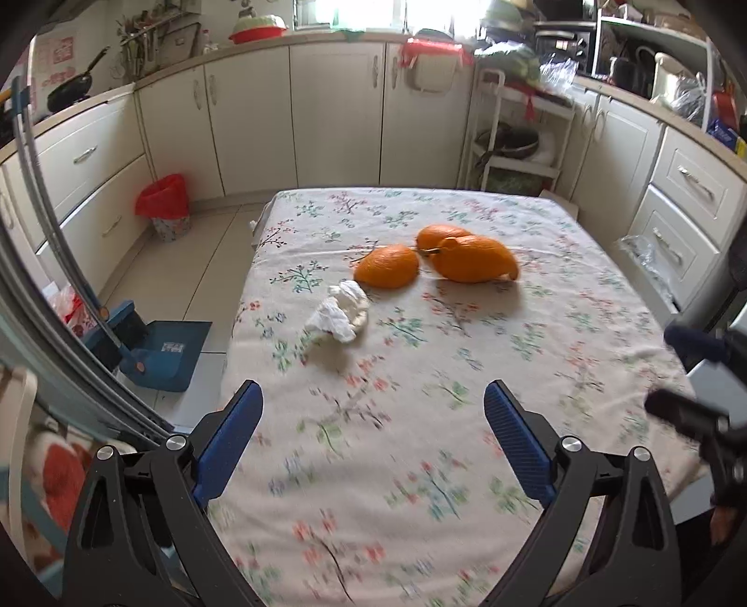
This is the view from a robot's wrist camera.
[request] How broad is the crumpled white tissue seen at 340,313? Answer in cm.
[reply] About 3.8 cm.
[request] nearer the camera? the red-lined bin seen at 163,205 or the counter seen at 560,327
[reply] The counter.
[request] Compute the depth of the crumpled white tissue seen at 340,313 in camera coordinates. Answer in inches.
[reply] About 8.7 in.
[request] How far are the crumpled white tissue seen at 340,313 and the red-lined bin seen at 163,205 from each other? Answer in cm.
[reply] About 117.1 cm.
